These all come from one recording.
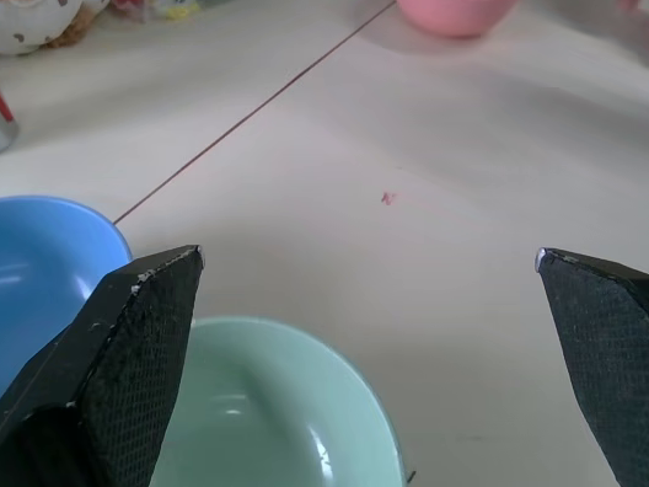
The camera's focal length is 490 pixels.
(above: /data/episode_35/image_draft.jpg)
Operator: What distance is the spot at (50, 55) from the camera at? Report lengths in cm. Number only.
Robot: 38.4
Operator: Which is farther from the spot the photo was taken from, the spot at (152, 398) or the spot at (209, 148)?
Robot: spot at (209, 148)
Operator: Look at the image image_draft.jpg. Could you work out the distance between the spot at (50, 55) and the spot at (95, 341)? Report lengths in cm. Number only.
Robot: 41.0
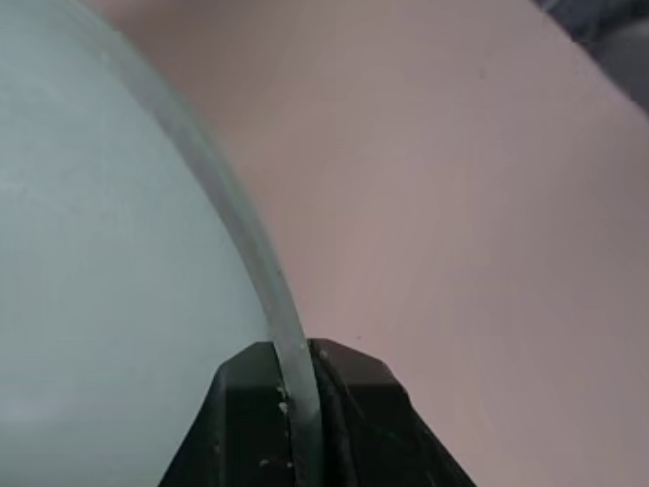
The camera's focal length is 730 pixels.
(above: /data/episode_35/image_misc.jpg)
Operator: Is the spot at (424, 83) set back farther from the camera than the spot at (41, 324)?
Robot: yes
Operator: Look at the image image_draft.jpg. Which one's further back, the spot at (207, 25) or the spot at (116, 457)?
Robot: spot at (207, 25)
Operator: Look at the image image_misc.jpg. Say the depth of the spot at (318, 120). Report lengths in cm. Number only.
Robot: 25.8
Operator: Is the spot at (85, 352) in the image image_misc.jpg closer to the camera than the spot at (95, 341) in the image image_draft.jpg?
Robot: no
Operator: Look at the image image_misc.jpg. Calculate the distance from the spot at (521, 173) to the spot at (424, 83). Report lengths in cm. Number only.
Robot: 4.9
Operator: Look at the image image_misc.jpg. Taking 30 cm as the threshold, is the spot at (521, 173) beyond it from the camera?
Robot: no
